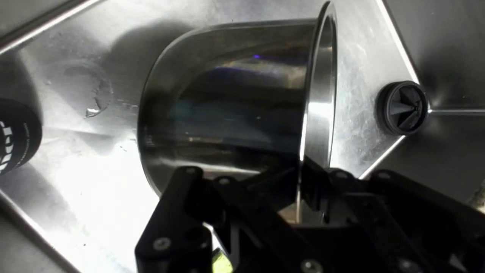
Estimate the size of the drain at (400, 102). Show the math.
Real span ≈ 8.2 cm
Edge pixels: (398, 81), (405, 135)
Apparent span = √((405 − 398)² + (135 − 81)²) = 54 px
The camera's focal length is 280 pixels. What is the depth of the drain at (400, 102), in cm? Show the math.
Depth = focal length × real span / apparent span = 280 × 8.2 / 54 = 42.5 cm
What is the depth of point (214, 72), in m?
0.16
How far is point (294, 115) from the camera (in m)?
0.14
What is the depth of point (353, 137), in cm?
41.3
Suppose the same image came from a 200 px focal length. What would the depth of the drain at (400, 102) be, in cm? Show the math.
Depth = focal length × real span / apparent span = 200 × 8.2 / 54 = 30.4 cm
